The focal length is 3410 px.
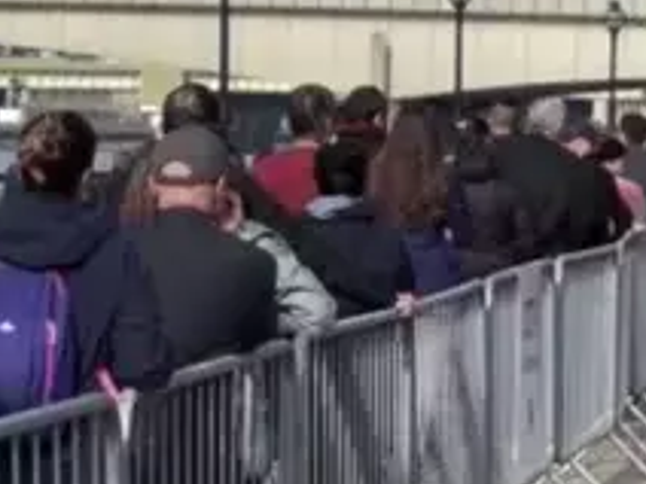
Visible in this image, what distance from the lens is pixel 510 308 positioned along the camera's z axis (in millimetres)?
13459

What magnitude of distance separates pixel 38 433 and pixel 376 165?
6.63 meters

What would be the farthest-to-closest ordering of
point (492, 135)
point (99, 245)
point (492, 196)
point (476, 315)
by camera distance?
point (492, 135), point (492, 196), point (476, 315), point (99, 245)

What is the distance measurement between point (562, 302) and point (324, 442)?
5257 mm

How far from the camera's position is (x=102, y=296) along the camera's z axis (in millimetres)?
7865

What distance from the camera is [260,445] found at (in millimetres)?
8920

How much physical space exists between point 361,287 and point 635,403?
7082mm

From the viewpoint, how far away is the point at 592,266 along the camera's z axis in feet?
52.6

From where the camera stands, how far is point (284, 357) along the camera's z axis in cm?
920

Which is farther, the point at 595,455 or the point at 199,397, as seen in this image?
the point at 595,455

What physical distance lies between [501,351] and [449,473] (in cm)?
137

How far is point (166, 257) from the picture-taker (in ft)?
30.3

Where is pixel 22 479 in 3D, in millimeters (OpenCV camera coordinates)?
(-616, 488, 6986)

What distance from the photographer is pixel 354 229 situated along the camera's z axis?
39.5 ft

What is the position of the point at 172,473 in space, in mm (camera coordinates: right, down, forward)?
(-359, 552, 8118)

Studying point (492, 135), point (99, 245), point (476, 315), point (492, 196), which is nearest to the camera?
point (99, 245)

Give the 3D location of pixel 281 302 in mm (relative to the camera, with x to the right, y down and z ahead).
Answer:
(-124, 184, 10312)

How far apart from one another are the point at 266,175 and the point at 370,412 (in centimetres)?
382

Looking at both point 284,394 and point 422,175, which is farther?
point 422,175

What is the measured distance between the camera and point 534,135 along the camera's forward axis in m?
18.8

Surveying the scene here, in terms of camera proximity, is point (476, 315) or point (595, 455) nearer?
point (476, 315)

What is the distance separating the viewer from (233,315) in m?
9.18

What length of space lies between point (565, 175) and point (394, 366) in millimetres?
7409
